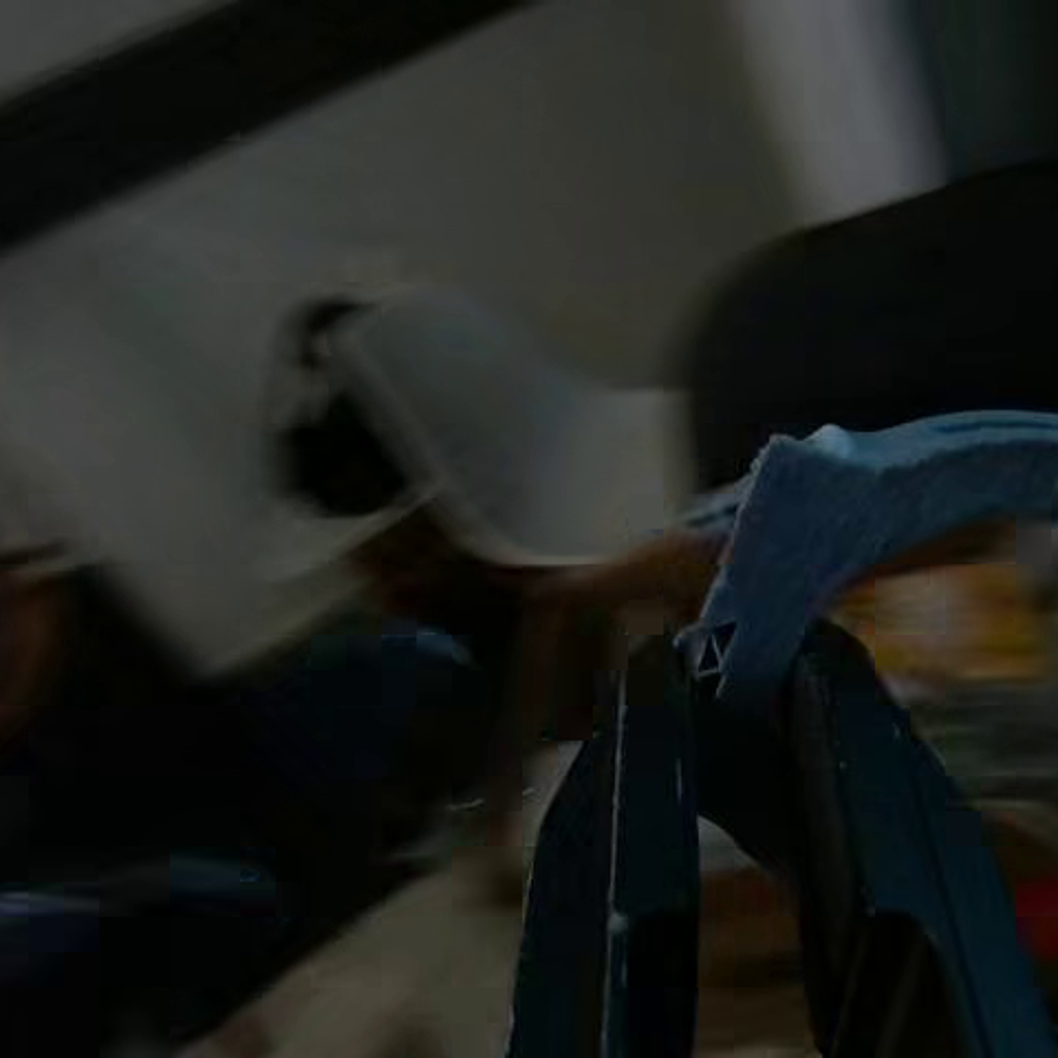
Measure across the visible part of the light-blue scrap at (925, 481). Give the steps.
True size ≈ 4.3 cm
Edges: (708, 597), (1053, 414)
Apparent size = sqrt((1053 - 708)^2 + (597 - 414)^2) = 391 px
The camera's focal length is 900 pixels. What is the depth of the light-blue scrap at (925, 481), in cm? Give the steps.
Depth = focal length * true size / apparent size = 900 * 4.3 / 391 = 9.9 cm
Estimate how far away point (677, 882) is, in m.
0.068
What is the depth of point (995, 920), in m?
0.067
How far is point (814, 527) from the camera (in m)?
0.089
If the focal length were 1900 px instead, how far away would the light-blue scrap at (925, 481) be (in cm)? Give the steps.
Depth = focal length * true size / apparent size = 1900 * 4.3 / 391 = 20.9 cm
